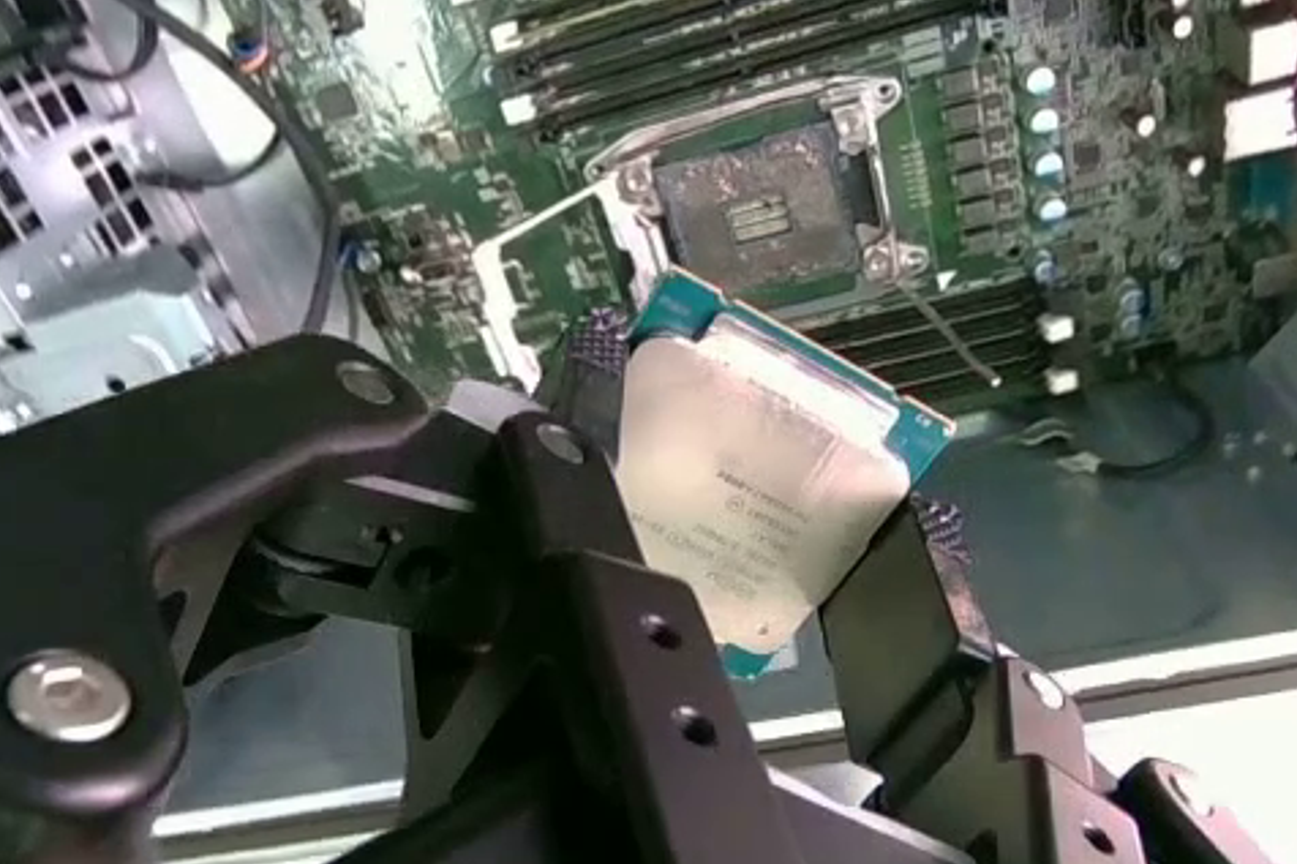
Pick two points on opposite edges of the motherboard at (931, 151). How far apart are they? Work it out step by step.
Real span ≈ 30.3 cm
Edge pixels: (325, 151), (1292, 151)
Span in the image = 1292 - 325 = 967 px
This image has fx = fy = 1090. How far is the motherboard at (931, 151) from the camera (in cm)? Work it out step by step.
Depth = focal length × real span / span in the image = 1090 × 30.3 / 967 = 34.2 cm
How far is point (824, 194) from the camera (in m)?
0.350
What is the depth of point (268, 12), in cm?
33.1
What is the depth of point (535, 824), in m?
0.073
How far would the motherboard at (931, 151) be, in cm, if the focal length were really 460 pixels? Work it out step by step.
Depth = focal length × real span / span in the image = 460 × 30.3 / 967 = 14.4 cm
